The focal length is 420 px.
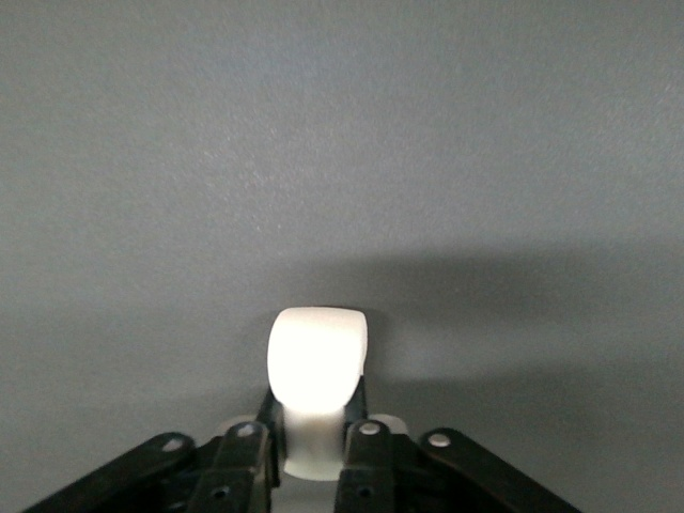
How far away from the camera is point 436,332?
0.160 metres

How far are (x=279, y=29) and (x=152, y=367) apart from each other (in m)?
0.141

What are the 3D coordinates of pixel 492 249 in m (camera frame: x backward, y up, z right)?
(-0.156, 0.004, 0.055)

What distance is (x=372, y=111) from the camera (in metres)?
0.154

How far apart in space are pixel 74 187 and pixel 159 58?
0.061 meters

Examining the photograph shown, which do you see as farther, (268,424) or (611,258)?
(611,258)

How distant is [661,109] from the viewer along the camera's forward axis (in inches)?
5.81

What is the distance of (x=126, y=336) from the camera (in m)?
0.168

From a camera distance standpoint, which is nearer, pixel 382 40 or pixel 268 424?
pixel 268 424

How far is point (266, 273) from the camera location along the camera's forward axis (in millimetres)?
162

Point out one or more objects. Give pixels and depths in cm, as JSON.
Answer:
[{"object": "bun", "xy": [316, 369], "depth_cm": 13.3}]

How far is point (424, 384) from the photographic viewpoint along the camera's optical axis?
6.38 inches

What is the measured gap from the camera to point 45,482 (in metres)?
0.176

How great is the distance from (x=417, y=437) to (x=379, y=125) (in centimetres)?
12.2

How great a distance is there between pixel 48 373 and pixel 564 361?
0.209 metres

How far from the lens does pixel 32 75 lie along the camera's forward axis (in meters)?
0.160

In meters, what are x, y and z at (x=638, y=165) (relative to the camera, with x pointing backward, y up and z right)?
(-0.150, 0.035, 0.107)
